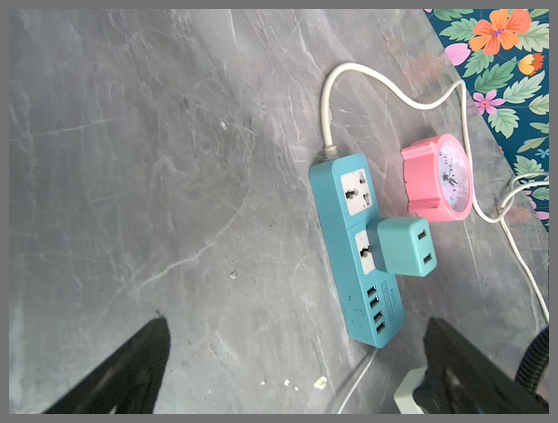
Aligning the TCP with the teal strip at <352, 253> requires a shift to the right.
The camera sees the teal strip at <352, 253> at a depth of 0.234m.
